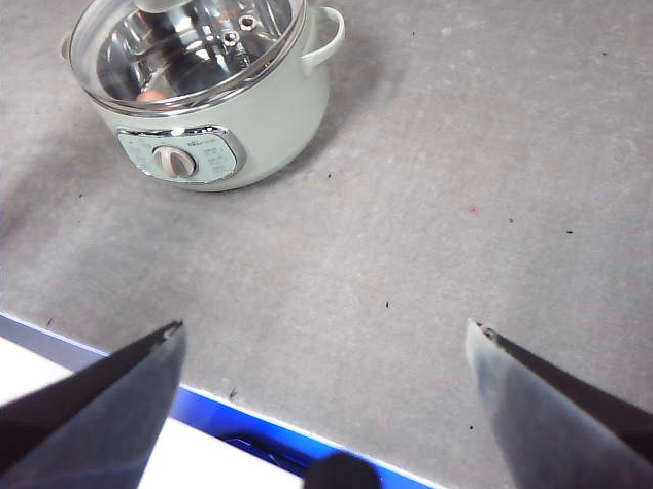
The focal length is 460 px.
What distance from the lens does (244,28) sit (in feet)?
1.706

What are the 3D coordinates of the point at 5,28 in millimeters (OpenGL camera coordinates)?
(-510, 345, -743)

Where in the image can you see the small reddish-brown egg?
(152,95)

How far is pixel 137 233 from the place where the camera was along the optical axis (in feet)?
1.693

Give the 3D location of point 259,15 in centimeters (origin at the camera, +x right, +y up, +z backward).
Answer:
(-7.3, 24.8, -50.6)

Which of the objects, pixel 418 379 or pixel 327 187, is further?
pixel 327 187

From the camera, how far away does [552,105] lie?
0.502 metres

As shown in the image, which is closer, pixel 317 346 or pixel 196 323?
pixel 317 346

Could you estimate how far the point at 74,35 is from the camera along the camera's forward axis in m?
0.472

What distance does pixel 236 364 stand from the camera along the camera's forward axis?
42.8 cm

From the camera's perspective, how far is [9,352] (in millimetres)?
476

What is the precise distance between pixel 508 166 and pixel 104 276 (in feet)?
1.434

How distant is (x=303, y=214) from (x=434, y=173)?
0.145 metres

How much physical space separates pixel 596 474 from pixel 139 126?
0.428 metres

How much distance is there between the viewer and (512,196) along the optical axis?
46.0cm

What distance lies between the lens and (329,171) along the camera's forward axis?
51.3 cm

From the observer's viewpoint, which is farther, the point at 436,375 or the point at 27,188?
the point at 27,188

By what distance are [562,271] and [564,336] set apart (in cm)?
6.0
